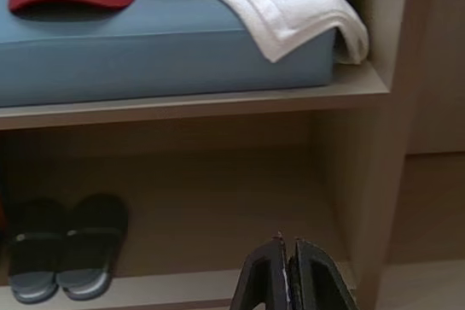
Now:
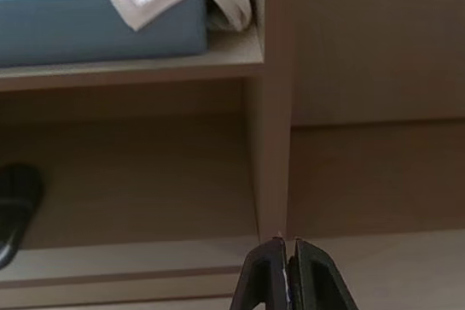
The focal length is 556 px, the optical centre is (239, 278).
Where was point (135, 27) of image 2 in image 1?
[273, 60]
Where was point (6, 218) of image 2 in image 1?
[100, 246]
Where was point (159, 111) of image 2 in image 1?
[229, 144]
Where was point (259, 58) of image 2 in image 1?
[384, 89]
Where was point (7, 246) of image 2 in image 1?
[103, 274]
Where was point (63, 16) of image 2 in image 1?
[203, 50]
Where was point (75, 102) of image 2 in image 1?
[149, 135]
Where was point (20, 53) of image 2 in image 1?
[156, 85]
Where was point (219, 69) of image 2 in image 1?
[347, 99]
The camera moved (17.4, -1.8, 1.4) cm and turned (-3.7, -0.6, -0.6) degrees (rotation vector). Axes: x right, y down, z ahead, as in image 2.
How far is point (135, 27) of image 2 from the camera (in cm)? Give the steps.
Same point in image 1: (273, 60)
Lens distortion: small
Corrected for the turn = (273, 60) rotated by (3.7, 0.6, 0.6) degrees = (282, 18)
Parallax in x = 282 - 135 = 147 px
Pixels from centre = 282 - 239 = 43 px
Depth = (focal length · move right - pixels from centre · move ahead) / parallax = (556 · 17.4 - 43 · 1.4) / 147 = (9674.4 - 60.2) / 147 = 9614.2 / 147 = 65.4 cm
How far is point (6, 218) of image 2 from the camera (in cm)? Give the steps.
Same point in image 1: (100, 246)
Lens distortion: small
Corrected for the turn = (100, 246) rotated by (3.7, 0.6, 0.6) degrees = (106, 208)
Parallax in x = 106 - 6 = 100 px
Pixels from centre = 106 - 239 = -133 px
Depth = (focal length · move right - pixels from centre · move ahead) / parallax = (556 · 17.4 - (-133) · 1.4) / 100 = (9674.4 - (-186.2)) / 100 = 9860.6 / 100 = 98.6 cm
